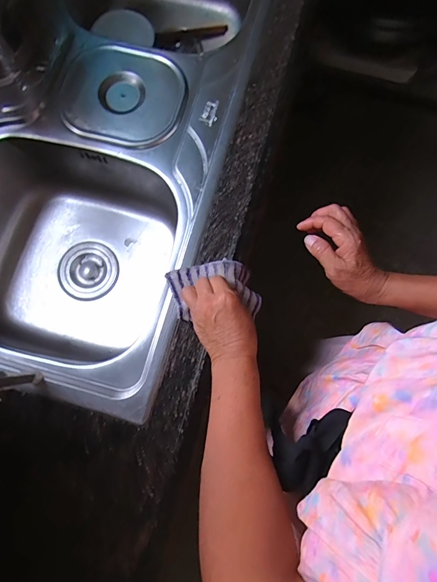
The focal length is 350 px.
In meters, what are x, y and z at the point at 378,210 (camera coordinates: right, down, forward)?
(0.584, -0.292, 1.265)

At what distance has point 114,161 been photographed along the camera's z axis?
544mm

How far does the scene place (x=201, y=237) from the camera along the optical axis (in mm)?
485

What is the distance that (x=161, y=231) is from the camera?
2.160 feet

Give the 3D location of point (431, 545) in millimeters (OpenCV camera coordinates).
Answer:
(102, 122, 167)

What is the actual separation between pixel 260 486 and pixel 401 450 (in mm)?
115

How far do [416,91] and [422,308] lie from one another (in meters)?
1.35

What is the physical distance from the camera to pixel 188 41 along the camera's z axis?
72.0 centimetres

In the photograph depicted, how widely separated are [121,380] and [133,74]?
465 mm

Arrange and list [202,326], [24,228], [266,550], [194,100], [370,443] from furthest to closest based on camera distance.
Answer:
[24,228]
[194,100]
[202,326]
[370,443]
[266,550]

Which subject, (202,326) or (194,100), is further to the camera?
(194,100)

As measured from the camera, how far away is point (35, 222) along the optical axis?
0.65 meters

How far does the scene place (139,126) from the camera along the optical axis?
53.6 cm

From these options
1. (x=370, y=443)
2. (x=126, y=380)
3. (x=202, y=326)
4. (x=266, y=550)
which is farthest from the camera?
(x=126, y=380)

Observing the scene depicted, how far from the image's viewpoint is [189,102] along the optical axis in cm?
53.6

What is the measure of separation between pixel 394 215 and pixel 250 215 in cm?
97.4

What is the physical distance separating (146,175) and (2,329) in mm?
362

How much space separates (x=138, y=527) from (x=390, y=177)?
127.0cm

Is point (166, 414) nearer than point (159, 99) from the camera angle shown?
Yes

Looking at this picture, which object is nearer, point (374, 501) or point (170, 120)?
point (374, 501)

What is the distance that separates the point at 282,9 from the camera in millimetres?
545

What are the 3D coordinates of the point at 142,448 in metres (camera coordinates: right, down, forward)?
(-0.094, 0.196, 0.432)

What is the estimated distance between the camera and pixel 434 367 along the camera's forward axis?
24.7 centimetres
